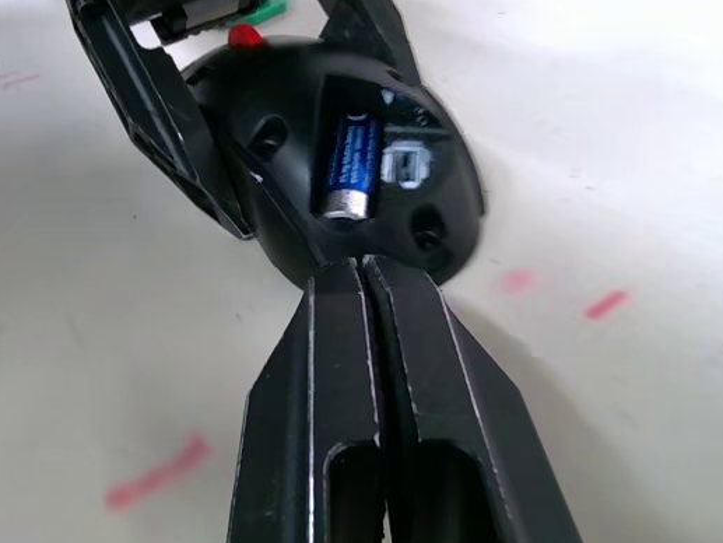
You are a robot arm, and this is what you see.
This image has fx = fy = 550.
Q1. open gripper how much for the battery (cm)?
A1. About 1.1 centimetres.

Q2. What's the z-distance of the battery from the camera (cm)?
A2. About 12.6 centimetres.

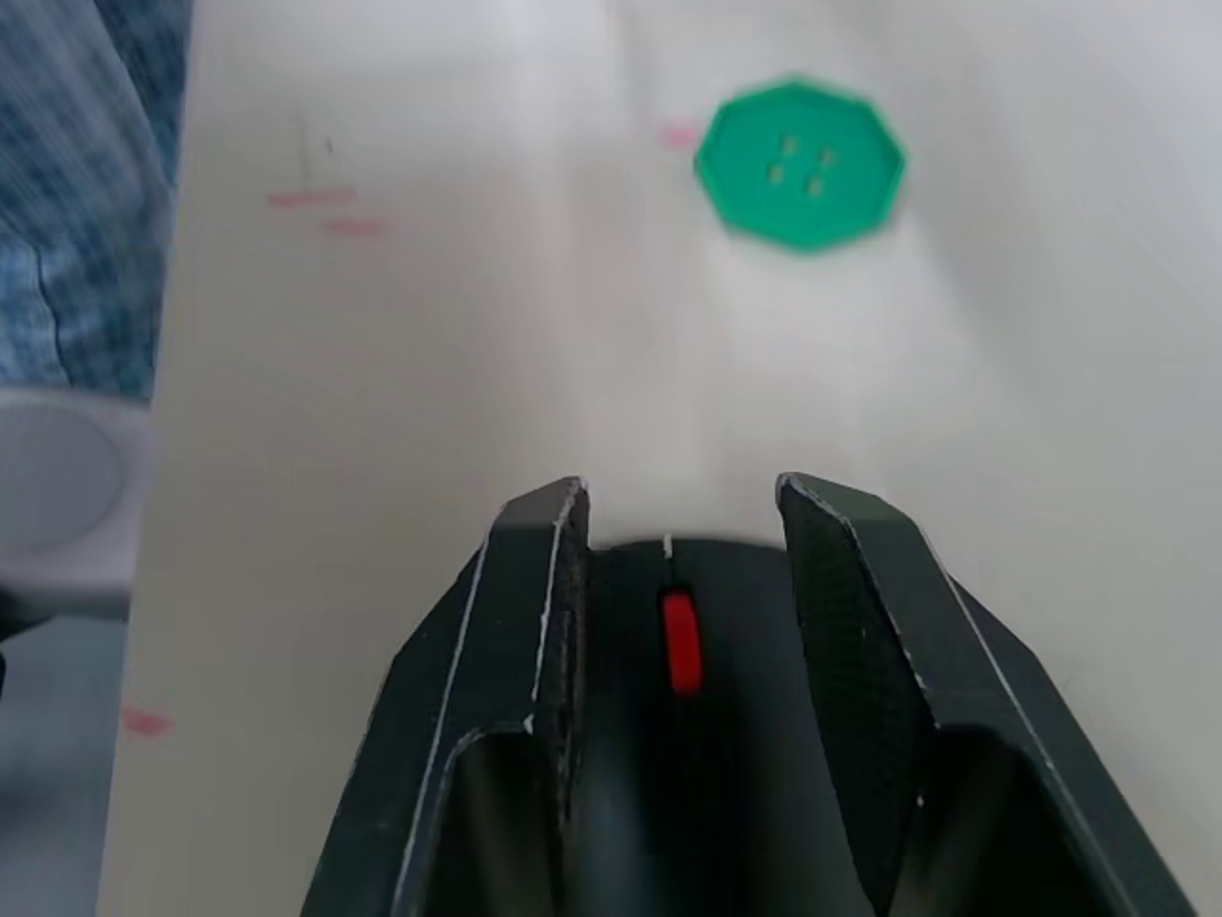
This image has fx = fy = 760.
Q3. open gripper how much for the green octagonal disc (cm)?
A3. About 4.7 centimetres.

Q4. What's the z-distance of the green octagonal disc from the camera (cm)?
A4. About 18.2 centimetres.

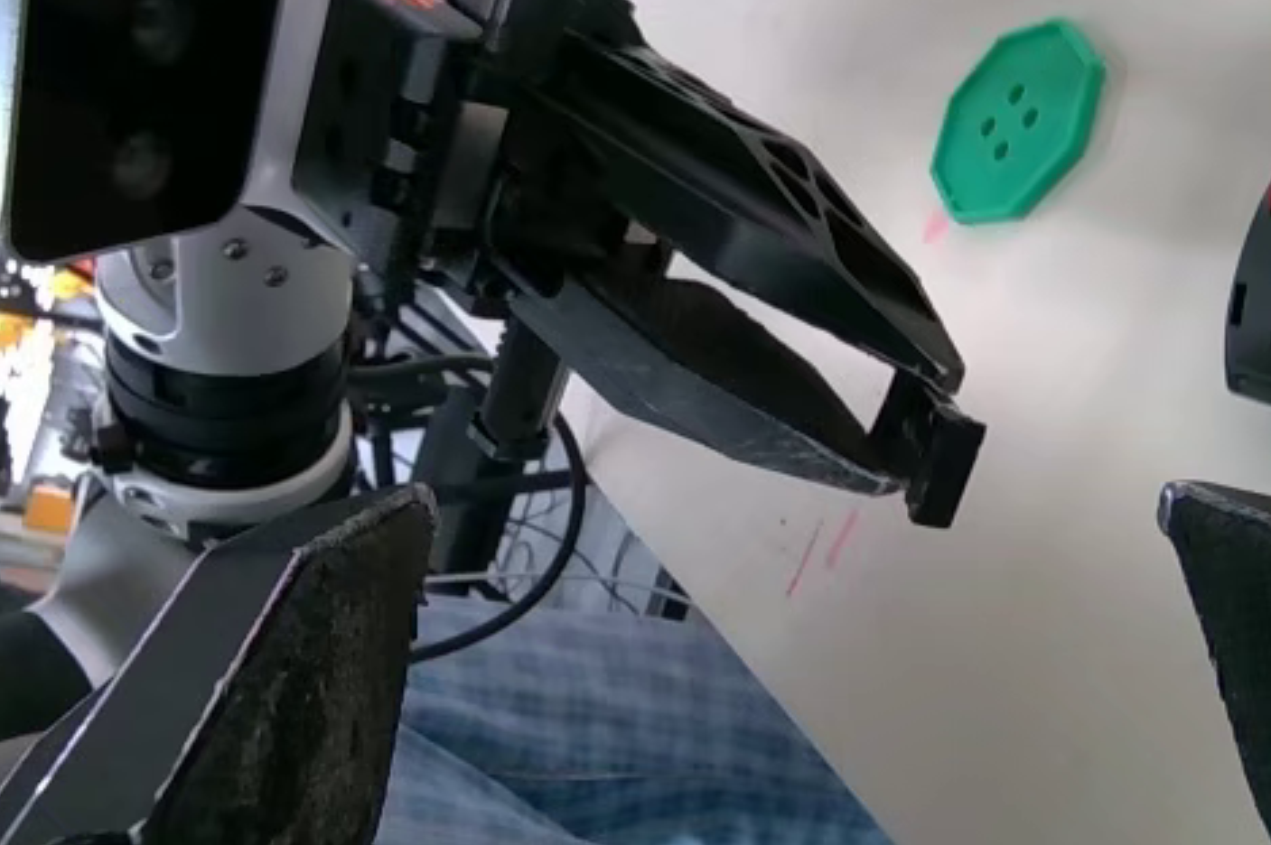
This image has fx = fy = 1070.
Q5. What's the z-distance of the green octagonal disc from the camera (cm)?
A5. About 24.0 centimetres.

